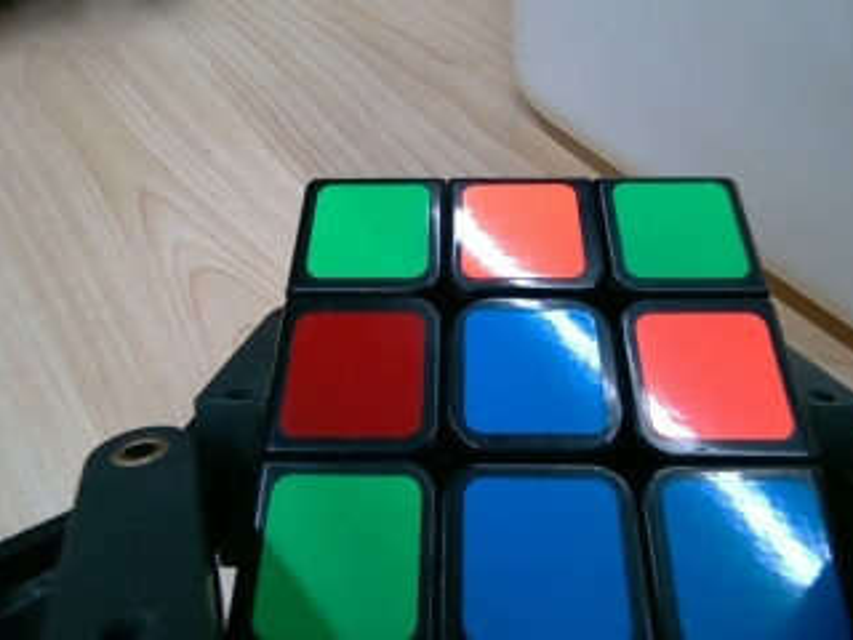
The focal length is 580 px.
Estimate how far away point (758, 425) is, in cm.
6.3
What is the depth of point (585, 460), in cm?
6.3
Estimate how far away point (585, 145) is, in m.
0.20
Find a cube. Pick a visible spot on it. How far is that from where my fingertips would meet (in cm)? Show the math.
Where the fingertips would meet: pixel (500, 353), depth: about 11.2 cm
Cube: pixel (529, 401), depth: about 6.6 cm
Ahead = object depth - fingertip depth = 6.6 - 11.2 = -4.6 cm
Right of the fingertips: about 0.0 cm
Down from the fingertips: about 0.3 cm
Straight-line distance = sqrt(ahead^2 + right^2 + down^2) = sqrt((-4.6)^2 + 0.0^2 + 0.3^2) = 4.6 cm
